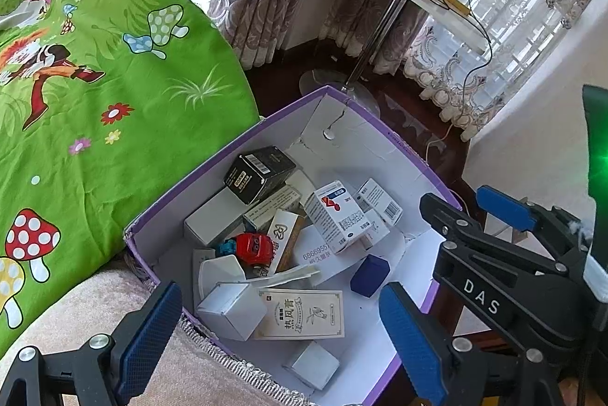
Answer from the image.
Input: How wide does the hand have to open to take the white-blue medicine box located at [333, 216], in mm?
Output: 54 mm.
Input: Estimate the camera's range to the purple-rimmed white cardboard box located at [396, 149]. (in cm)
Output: 34.4 cm.
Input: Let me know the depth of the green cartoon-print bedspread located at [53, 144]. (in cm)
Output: 21.4 cm.
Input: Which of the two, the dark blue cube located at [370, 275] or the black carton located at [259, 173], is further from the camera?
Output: The dark blue cube.
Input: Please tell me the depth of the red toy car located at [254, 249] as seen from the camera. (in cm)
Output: 29.4 cm.
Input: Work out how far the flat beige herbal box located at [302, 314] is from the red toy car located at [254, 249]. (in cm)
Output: 8.2 cm.
